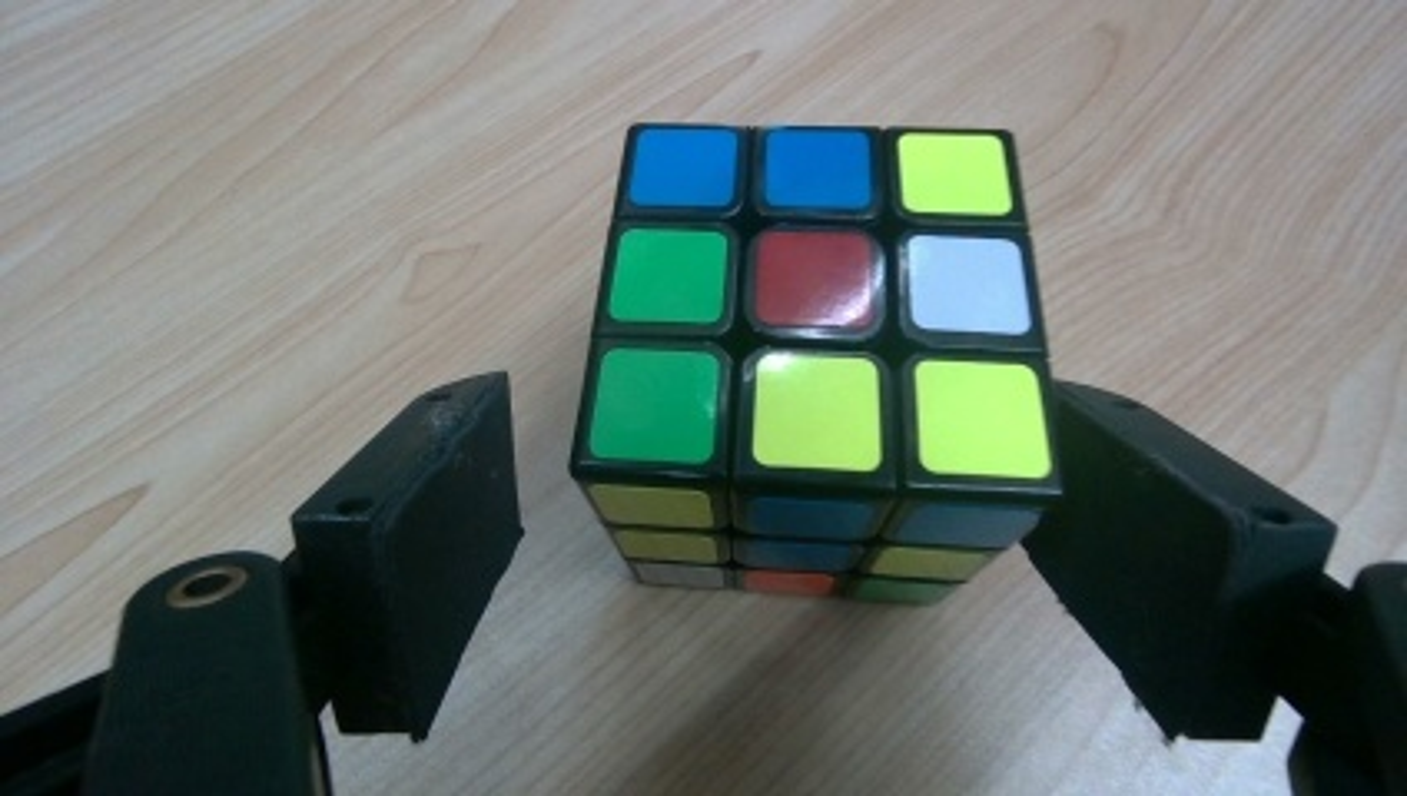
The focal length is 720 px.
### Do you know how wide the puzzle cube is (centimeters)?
4.9 cm

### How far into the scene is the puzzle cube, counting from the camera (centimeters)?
7.3 cm

